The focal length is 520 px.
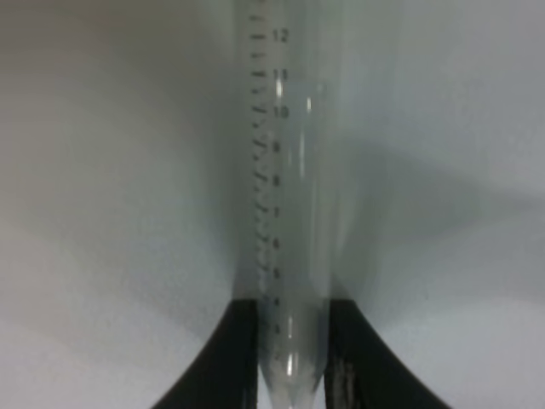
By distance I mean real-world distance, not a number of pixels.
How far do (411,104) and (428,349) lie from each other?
0.049 meters

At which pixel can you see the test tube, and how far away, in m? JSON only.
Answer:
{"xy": [289, 169], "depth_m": 0.113}

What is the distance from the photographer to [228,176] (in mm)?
114

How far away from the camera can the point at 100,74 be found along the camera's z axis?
4.25 inches

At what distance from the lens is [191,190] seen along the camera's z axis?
11.5cm

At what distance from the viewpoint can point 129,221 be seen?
0.385ft

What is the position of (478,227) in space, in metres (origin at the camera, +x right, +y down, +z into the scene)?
(0.045, 0.005, 0.115)

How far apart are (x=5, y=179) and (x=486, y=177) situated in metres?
0.105

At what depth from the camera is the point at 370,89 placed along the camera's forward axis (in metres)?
0.107

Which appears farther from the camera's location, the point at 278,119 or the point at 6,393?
the point at 6,393

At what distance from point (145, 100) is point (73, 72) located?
0.015m

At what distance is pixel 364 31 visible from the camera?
10.4 cm

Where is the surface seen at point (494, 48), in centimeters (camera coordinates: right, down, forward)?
(4.4, -3.1, 10.4)

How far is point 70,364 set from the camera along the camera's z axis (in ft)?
0.422

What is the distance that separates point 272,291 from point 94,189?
0.153 ft

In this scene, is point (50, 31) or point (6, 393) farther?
point (6, 393)

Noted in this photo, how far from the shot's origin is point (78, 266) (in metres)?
0.121
